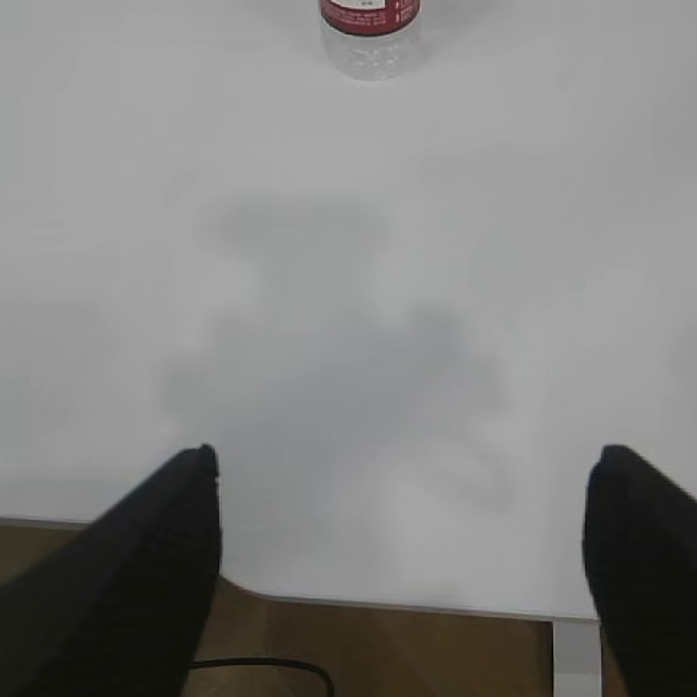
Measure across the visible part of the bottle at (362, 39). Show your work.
Real size ≈ 6.0 cm
Endpoints: (324, 39), (420, 39)
Apparent size = 420 − 324 = 96 px
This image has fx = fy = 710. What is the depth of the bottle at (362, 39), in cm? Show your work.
Depth = focal length × real size ÷ apparent size = 710 × 6.0 ÷ 96 = 44.4 cm
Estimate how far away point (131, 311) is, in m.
0.376
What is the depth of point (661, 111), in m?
0.440
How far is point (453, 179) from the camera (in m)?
0.416
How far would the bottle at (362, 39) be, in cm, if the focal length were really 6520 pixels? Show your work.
Depth = focal length × real size ÷ apparent size = 6520 × 6.0 ÷ 96 = 407.5 cm
